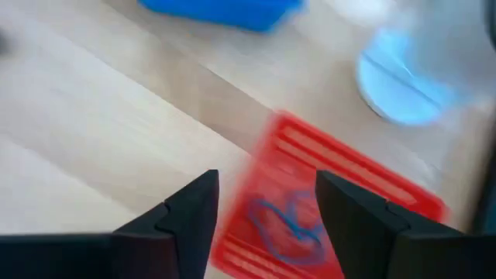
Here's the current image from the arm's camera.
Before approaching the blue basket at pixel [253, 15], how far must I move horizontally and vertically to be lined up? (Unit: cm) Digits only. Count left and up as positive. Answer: [+0.5, +8.0]
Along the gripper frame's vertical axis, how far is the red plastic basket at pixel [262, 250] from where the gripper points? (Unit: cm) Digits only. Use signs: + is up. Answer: -10.9
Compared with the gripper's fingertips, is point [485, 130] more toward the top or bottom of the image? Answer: top
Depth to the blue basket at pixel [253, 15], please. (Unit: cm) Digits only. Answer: 22.3
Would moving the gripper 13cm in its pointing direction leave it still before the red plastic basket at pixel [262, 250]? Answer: no
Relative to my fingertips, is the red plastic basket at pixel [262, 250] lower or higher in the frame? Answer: lower
